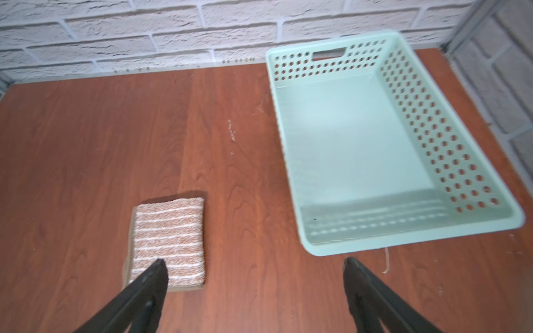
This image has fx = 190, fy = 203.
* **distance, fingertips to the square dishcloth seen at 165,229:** 11.0in.
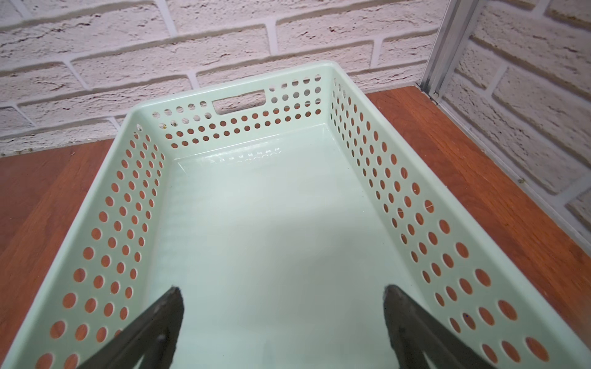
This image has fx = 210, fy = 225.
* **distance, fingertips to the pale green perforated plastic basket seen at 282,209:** 5.6in.
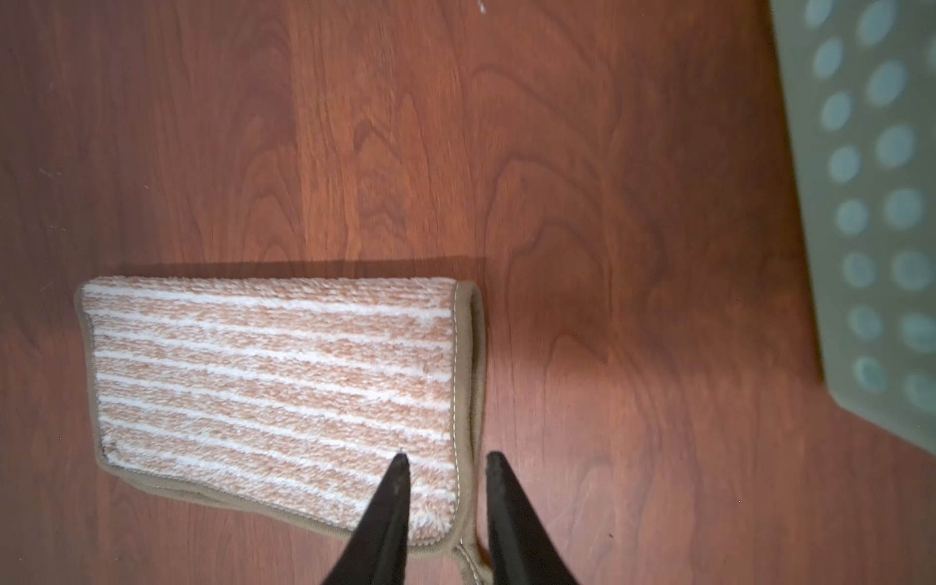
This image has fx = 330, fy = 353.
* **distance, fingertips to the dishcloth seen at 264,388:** 5.4in.
